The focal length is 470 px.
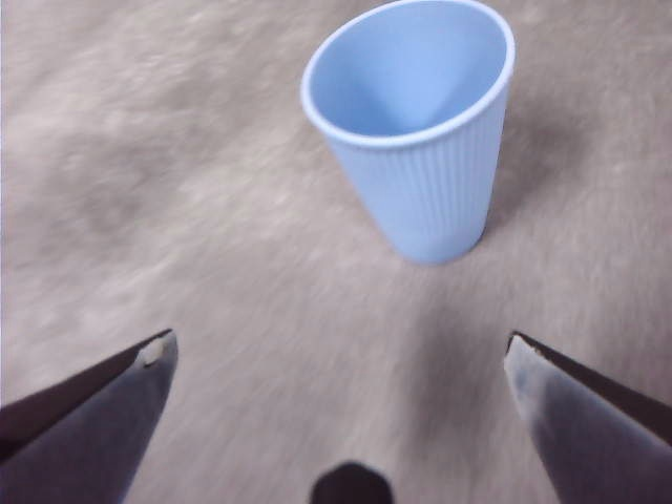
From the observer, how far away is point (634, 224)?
0.235m

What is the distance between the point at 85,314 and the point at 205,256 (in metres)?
0.084

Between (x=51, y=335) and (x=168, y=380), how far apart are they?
0.739 feet

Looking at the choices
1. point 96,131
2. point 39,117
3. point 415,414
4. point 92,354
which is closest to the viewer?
point 415,414

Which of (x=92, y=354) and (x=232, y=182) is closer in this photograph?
(x=92, y=354)

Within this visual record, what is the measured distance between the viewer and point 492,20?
0.176 metres

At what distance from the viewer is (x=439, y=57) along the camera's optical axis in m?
0.211

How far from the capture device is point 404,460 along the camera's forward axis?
207 mm

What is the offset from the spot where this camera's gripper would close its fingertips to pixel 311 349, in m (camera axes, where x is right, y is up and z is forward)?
(-0.017, -0.026, 0.114)

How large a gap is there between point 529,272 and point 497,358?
0.048 meters

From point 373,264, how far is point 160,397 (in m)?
0.161

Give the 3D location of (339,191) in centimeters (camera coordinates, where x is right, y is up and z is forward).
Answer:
(-0.3, 3.7, 29.9)

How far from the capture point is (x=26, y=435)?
7.7 cm

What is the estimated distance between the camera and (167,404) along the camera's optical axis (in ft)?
0.828

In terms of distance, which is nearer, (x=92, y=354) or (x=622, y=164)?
(x=622, y=164)

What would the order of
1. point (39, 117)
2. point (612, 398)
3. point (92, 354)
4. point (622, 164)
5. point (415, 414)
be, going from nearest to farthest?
1. point (612, 398)
2. point (415, 414)
3. point (622, 164)
4. point (92, 354)
5. point (39, 117)

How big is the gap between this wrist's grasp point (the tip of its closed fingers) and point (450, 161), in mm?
82

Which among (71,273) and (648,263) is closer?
(648,263)

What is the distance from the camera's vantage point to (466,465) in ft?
0.654

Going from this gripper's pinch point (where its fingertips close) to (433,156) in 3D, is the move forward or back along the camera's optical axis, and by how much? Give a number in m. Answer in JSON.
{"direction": "forward", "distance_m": 0.037}

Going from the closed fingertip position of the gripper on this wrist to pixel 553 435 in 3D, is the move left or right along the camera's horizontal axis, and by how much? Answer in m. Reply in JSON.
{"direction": "right", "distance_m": 0.049}

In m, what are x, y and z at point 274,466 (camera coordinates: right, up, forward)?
(-0.032, -0.100, 0.221)

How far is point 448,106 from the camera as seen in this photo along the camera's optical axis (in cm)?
22.7

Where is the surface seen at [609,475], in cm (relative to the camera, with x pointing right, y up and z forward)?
(5.1, -4.4, 9.2)

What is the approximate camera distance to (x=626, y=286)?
0.725 feet

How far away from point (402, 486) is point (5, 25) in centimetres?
72.1

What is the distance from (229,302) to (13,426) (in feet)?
0.651
